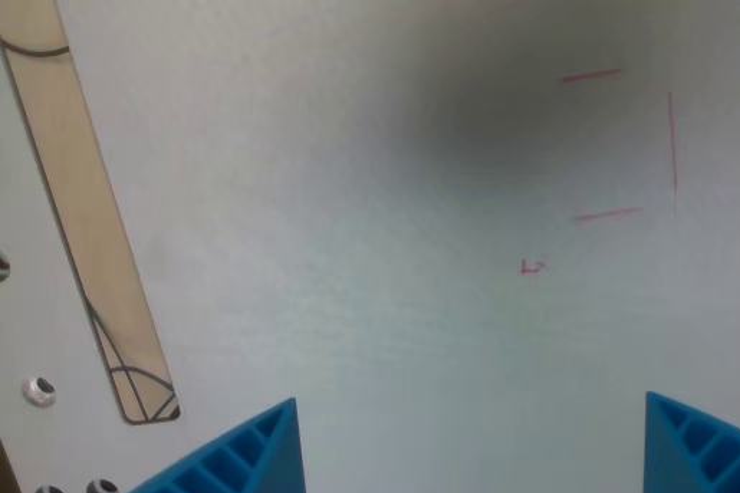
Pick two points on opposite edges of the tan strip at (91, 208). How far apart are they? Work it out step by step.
True size ≈ 3.7 cm
Edge pixels: (58, 219), (116, 201)
Size in the image = √((116 − 58)² + (219 − 201)²) = 61 px
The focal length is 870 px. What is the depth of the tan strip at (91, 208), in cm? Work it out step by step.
Distance = focal length × true size ÷ size in the image = 870 × 3.7 ÷ 61 = 52.8 cm
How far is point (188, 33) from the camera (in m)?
0.47
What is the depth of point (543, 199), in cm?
50.6
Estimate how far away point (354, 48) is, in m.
0.47
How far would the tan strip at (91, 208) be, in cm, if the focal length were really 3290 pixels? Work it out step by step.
Distance = focal length × true size ÷ size in the image = 3290 × 3.7 ÷ 61 = 199.6 cm
